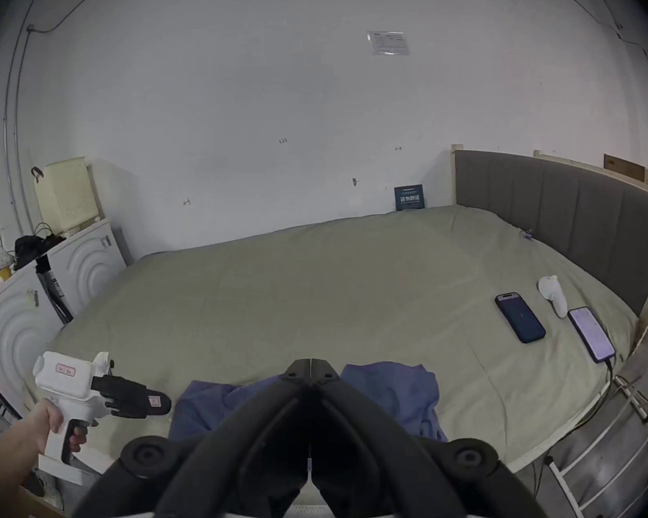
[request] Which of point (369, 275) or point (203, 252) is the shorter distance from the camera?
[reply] Point (369, 275)
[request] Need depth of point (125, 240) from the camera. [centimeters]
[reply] 124.9 cm
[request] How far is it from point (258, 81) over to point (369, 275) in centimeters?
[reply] 111.1 cm
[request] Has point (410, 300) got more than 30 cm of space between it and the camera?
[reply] Yes
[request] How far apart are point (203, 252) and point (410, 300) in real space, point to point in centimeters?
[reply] 102.4 cm
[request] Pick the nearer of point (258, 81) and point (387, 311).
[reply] Point (387, 311)
